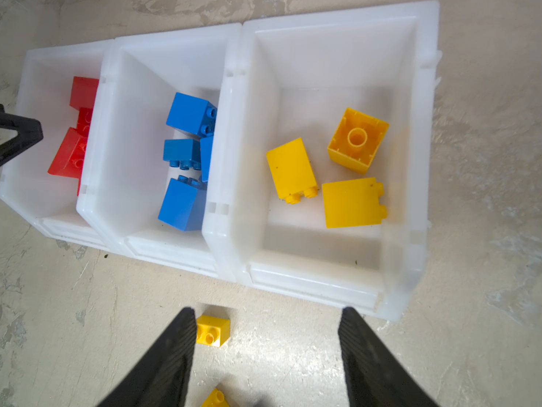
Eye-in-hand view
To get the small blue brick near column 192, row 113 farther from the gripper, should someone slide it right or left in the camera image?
Left.

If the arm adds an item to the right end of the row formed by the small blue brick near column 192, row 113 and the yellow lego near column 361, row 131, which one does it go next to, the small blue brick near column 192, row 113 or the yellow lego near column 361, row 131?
The yellow lego.

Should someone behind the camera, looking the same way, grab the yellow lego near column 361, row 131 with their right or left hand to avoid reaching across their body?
Right.

